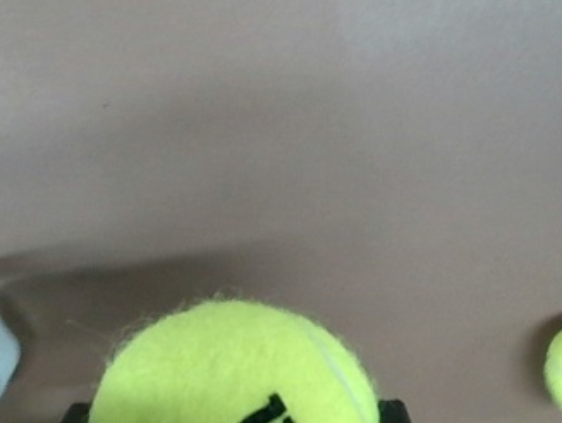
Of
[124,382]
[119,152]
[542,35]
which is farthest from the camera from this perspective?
[119,152]

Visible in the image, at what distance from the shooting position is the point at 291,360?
0.139m

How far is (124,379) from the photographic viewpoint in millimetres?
138

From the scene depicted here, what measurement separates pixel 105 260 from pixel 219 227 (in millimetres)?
82

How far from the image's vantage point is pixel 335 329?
18.07 inches

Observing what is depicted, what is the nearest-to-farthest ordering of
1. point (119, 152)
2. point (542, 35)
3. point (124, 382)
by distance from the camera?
point (124, 382) < point (542, 35) < point (119, 152)

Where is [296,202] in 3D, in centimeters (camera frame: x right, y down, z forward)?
(1.0, -0.7, 43.7)

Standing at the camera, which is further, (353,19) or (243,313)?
(353,19)

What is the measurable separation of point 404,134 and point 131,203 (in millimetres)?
185

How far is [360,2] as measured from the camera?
403 mm

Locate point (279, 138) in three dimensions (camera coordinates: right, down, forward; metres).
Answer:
(-0.001, -0.047, 0.427)

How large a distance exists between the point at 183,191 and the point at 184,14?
11.4cm

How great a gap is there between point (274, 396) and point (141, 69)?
32.7 centimetres

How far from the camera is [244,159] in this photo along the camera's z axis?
1.417 ft

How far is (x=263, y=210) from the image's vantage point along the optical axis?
0.440 meters

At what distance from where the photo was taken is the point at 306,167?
1.415 ft

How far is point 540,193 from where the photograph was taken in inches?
16.86

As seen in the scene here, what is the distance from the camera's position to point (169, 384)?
133 mm

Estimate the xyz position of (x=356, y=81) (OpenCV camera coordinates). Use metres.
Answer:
(0.047, -0.082, 0.416)

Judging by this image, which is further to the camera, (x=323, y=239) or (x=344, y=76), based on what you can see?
(x=323, y=239)

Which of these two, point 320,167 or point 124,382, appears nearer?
point 124,382

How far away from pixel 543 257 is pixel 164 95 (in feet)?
0.885

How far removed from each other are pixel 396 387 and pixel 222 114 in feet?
0.735
